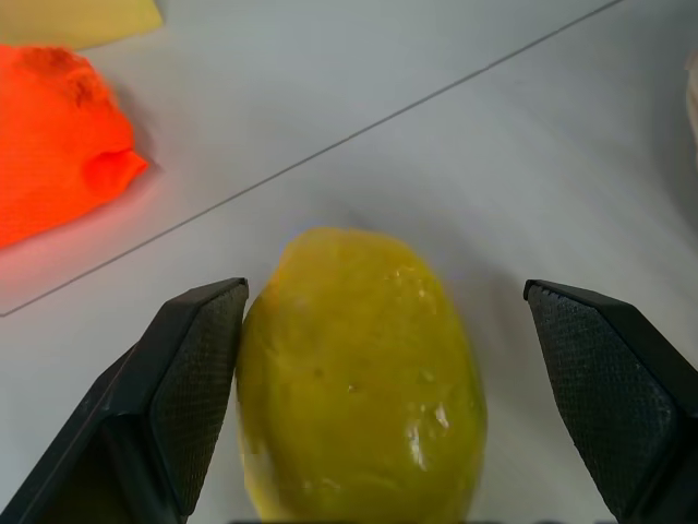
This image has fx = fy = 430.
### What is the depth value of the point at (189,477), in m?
0.067

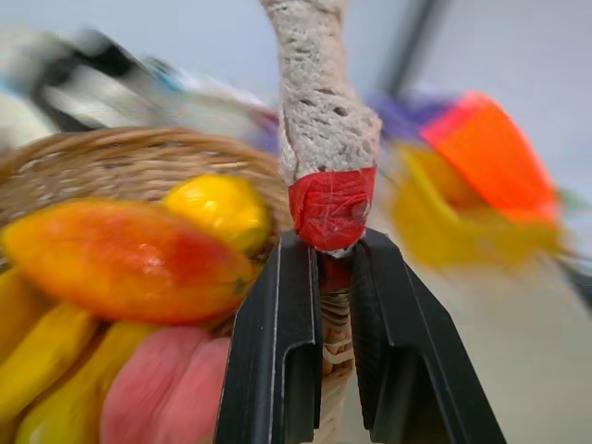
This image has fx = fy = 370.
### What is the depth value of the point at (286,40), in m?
0.082

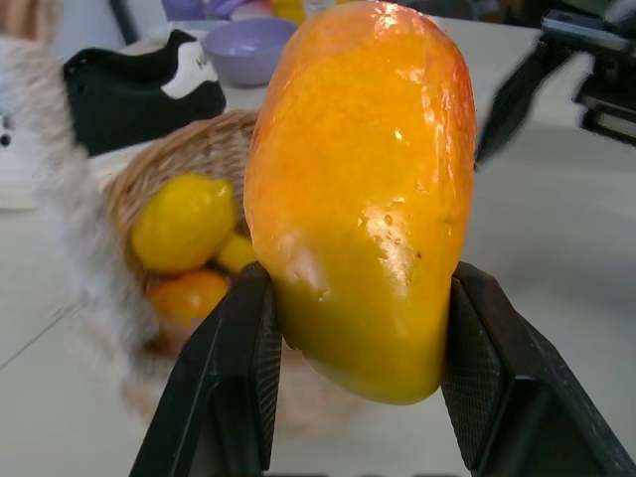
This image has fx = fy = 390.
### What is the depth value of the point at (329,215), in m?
0.074

